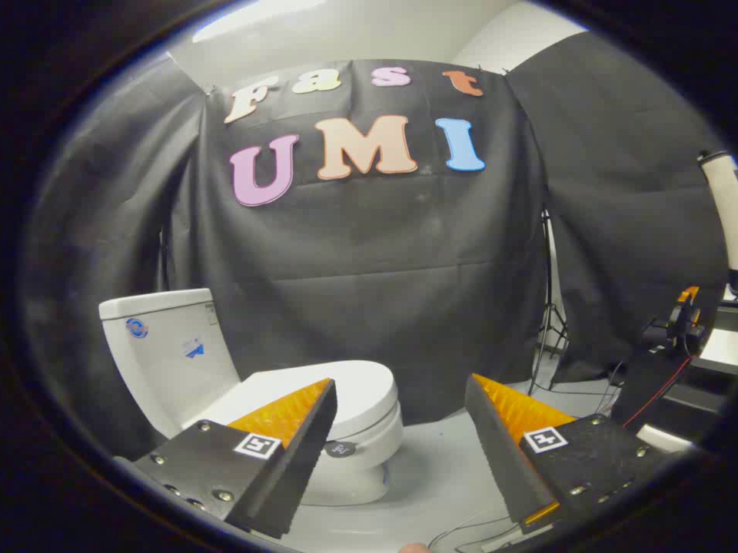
For my depth test, please say which of the spot at pixel (307, 375) and the spot at pixel (397, 369) is the farther object. Answer in a sentence.
Answer: In this photo, of the spot at pixel (307, 375) and the spot at pixel (397, 369), the more distant one is the spot at pixel (397, 369).
Give me the depth of the spot at pixel (320, 299). Answer in a sentence.
Answer: The distance between the lens and the spot at pixel (320, 299) is 0.881 meters.
Is the gap between the camera and the spot at pixel (306, 108) smaller than 2 meters?
Answer: yes
The spot at pixel (364, 238) closer than 2 meters to the lens?
Answer: yes
At what distance from the camera does the spot at pixel (475, 366) appear? Answer in a sentence.
Answer: The camera is separated from the spot at pixel (475, 366) by 0.862 meters.
Given 0.59 meters, is the spot at pixel (518, 286) nearer the camera than that?
Answer: no
